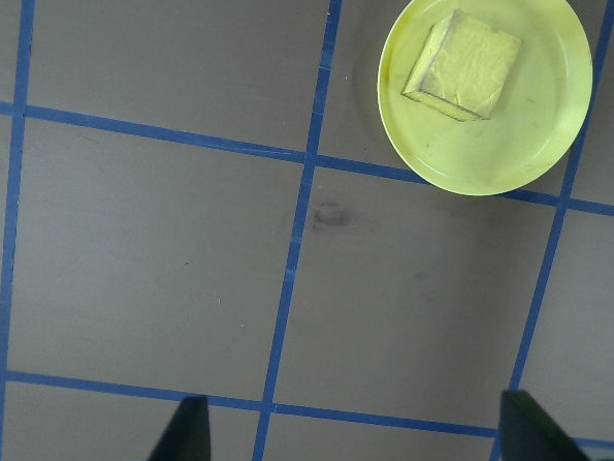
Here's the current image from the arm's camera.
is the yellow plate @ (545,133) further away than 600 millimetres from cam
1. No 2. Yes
1
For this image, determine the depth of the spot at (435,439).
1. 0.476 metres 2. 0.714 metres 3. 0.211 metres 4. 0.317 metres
1
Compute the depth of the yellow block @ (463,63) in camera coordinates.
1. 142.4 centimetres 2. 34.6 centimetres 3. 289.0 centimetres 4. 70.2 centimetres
2
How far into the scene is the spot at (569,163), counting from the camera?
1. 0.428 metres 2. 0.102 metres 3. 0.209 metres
1
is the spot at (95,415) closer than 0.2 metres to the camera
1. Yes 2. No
2
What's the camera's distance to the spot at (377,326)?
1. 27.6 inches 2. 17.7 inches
2
